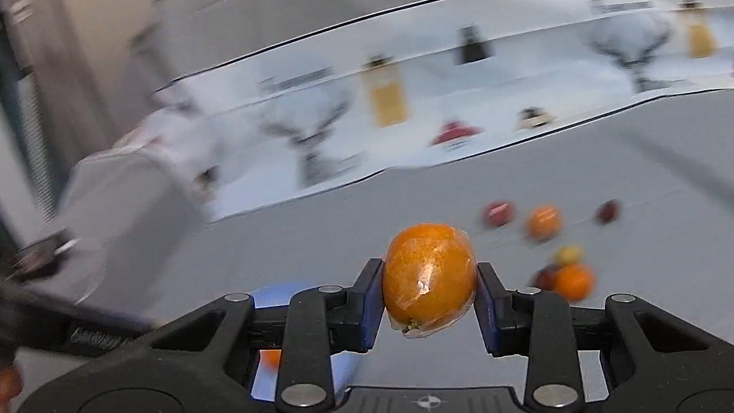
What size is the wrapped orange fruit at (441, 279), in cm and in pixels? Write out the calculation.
True span ≈ 2.8 cm
Opposite edges: (382, 279), (475, 279)
Span in the image = 475 - 382 = 93 px
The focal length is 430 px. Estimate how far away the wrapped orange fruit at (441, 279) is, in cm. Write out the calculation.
Distance from the camera = focal length · true span / span in the image = 430 · 2.8 / 93 = 12.9 cm
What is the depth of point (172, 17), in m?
0.69
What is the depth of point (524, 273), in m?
0.44
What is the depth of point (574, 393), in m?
0.06
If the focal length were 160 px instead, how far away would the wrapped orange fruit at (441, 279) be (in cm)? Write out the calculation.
Distance from the camera = focal length · true span / span in the image = 160 · 2.8 / 93 = 4.8 cm
